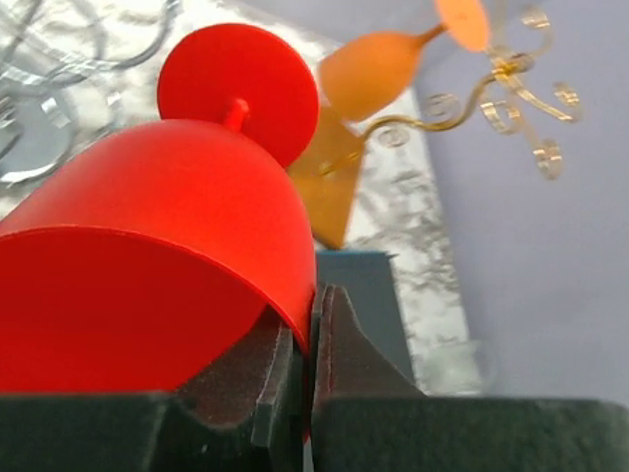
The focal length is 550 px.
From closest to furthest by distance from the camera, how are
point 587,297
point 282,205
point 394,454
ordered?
point 394,454
point 282,205
point 587,297

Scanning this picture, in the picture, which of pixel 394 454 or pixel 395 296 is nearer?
pixel 394 454

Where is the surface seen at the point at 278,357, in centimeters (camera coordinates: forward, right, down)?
(9.3, -0.6, 2.0)

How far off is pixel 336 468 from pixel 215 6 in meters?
0.829

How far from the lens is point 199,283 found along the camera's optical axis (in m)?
0.168

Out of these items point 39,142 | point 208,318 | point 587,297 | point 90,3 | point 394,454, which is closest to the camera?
point 394,454

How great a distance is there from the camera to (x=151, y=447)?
34 mm

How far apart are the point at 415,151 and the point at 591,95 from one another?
1.024ft

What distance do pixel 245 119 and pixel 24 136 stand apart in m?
0.376

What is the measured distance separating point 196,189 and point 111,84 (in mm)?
568

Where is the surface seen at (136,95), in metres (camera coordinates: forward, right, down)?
(0.647, -0.207, -0.164)

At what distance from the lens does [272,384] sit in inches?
3.22

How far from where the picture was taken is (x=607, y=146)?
83.0 cm

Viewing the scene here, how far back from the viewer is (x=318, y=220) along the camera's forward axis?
76.3cm

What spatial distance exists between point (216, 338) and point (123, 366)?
0.027 metres

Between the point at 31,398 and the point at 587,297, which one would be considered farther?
the point at 587,297

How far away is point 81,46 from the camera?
61.7 centimetres

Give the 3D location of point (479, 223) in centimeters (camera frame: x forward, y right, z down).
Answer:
(98.8, 30.1, -2.3)

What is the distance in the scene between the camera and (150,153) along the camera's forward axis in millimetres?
131

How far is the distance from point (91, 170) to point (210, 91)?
13.0 cm

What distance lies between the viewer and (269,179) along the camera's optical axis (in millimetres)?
148

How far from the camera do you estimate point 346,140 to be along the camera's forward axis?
33.65 inches

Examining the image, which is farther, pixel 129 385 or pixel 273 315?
pixel 129 385
